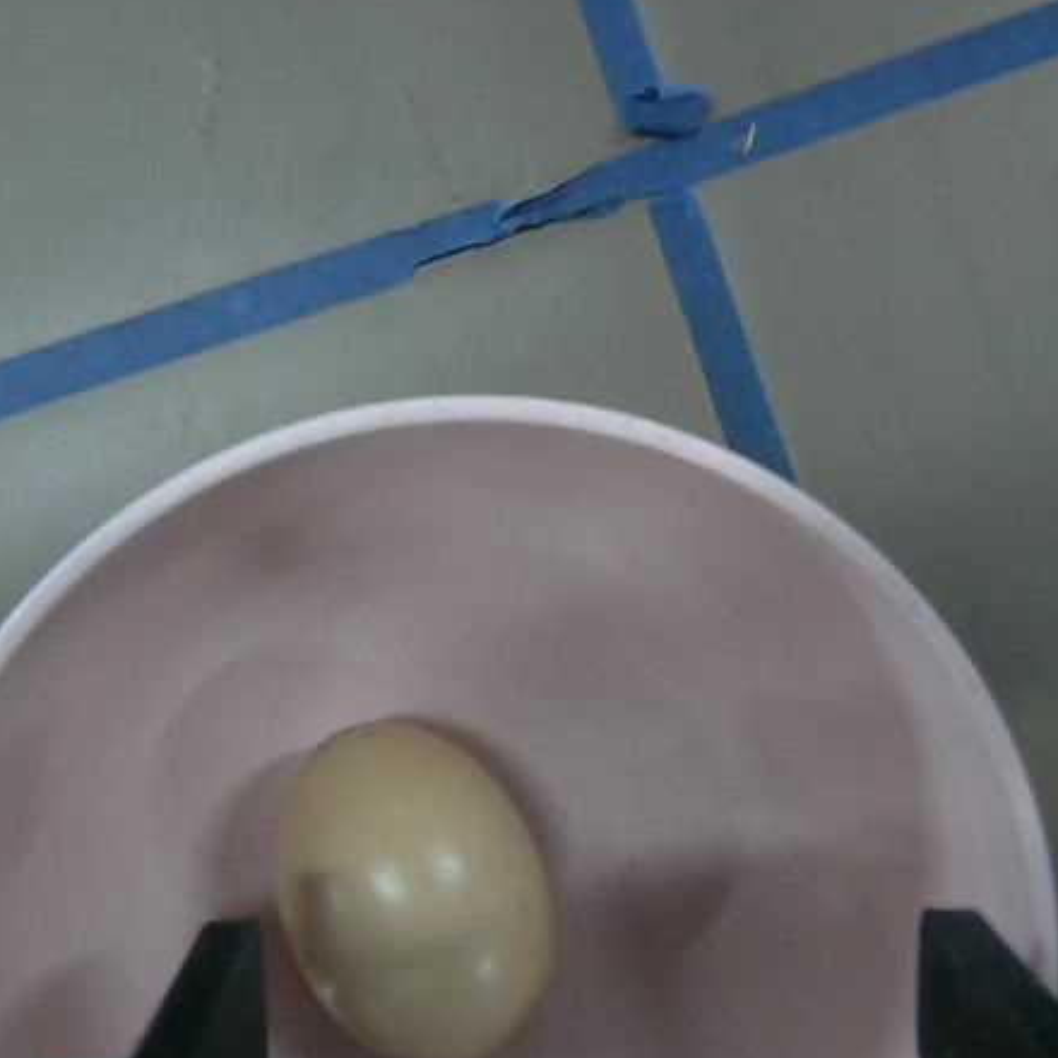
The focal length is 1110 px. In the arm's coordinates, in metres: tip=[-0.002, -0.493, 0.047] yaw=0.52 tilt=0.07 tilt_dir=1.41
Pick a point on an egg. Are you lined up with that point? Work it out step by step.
Egg: pixel (412, 881)
Going straight down, the gripper lands at: (554, 853)
Error right in the picture ≈ -0.025 m
Error up in the picture ≈ 0.007 m, ignoring height (the point only appears below the landing spot because of the viewpoint)
Picture right, in the arm's axes = (cos(yaw), sin(yaw)) = (cos(0.52), sin(0.52)) = (0.868, 0.497)
Picture up, in the arm's axes = (-sin(yaw), cos(yaw)) = (-0.497, 0.868)
Move = error right * picture right + error up * picture up = -0.025 * (0.868, 0.497) + 0.007 * (-0.497, 0.868) = (-0.025, -0.006) m
Target = tip + move = (-0.002, -0.493) + (-0.025, -0.006) = (-0.027, -0.499) m
Distance to move = sqrt((-0.025)^2 + (-0.006)^2) = 0.026 m
Lined up (within 0.02 m)? 0.026 >= 0.02, so no
